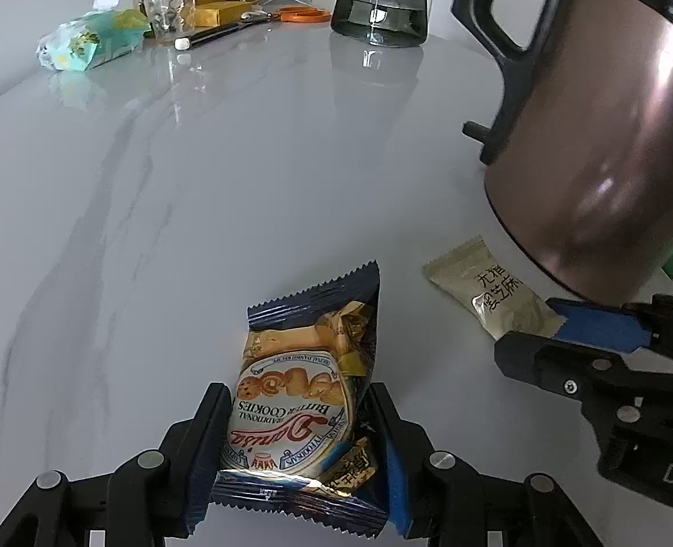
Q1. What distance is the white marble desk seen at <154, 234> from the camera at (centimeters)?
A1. That's 16.7 cm.

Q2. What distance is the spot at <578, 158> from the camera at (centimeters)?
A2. That's 14.1 cm.

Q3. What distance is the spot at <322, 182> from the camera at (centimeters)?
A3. That's 20.6 cm.

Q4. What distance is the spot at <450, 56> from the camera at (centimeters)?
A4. That's 46.4 cm.

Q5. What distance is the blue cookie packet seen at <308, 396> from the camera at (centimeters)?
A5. That's 9.6 cm.

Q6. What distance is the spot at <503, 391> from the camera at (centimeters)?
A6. That's 13.8 cm.

